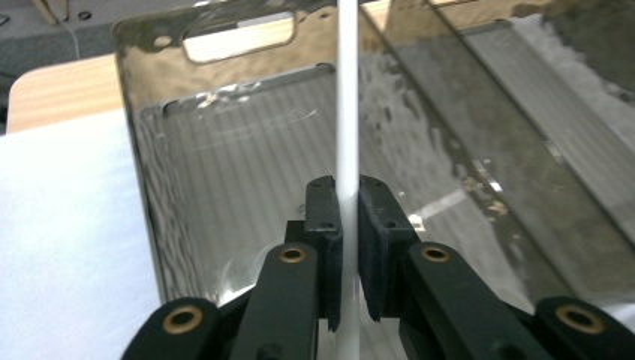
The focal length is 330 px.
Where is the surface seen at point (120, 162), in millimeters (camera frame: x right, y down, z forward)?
(-143, -13, 235)

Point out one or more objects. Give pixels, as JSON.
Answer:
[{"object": "white stick", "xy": [346, 90]}]

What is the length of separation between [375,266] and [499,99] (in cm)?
15.6

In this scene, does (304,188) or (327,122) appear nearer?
(304,188)

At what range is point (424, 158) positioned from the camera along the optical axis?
7.76 inches

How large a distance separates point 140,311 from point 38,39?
1.49 metres

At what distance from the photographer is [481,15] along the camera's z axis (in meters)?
0.32

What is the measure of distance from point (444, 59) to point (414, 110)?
61 mm

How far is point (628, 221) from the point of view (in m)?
0.23

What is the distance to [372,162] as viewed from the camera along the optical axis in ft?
0.80

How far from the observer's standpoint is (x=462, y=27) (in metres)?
0.33

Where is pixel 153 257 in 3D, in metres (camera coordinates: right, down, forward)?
(-0.066, 0.031, 0.130)

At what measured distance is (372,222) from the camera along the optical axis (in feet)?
0.27

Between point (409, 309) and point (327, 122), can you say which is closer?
point (409, 309)

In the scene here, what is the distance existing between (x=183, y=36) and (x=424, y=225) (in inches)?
8.19

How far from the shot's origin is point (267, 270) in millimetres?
66

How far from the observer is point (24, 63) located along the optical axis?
1.13 m

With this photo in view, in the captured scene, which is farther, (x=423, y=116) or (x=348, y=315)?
(x=423, y=116)
